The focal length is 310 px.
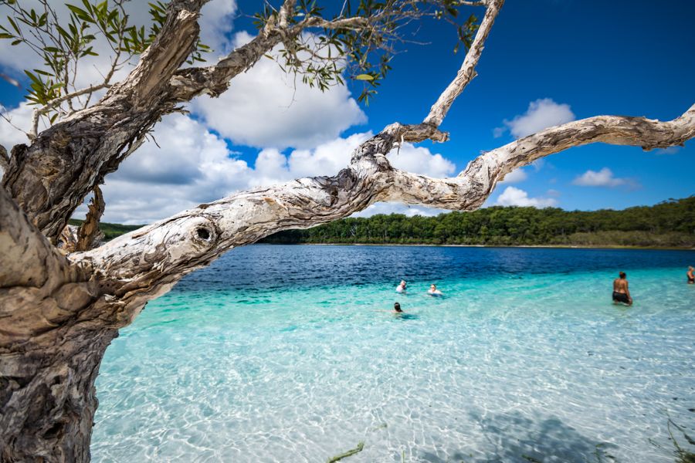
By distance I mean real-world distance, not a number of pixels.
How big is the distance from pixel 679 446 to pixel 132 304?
8.33 meters

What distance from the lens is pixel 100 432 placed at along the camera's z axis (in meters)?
5.91

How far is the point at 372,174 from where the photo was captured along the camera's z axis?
185 centimetres

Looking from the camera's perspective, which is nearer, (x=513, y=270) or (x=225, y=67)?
(x=225, y=67)

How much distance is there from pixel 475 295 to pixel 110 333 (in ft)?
70.9

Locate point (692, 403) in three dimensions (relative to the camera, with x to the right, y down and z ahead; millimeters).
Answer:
(7206, 3607, 6402)

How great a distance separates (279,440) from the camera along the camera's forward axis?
223 inches

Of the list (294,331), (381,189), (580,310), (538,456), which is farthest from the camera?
(580,310)

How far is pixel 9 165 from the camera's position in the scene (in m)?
1.59

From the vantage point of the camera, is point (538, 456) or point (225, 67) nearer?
point (225, 67)

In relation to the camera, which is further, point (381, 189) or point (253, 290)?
point (253, 290)

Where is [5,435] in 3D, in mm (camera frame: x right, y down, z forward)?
(-1478, 882, 1322)

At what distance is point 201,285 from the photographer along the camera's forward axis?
25.7 meters

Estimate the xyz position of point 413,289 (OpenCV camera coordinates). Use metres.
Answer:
(4.91, 4.34, 22.78)

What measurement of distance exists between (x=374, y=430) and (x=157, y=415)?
14.9 feet

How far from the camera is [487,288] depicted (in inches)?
918

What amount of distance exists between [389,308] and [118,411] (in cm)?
1203

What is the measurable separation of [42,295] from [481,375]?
9.01m

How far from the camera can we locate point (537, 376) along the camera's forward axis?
789 cm

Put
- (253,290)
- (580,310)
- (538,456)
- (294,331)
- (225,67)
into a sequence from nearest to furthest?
1. (225,67)
2. (538,456)
3. (294,331)
4. (580,310)
5. (253,290)

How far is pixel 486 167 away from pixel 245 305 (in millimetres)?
17446

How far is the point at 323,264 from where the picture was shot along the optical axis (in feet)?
149

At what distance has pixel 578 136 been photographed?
2195 millimetres
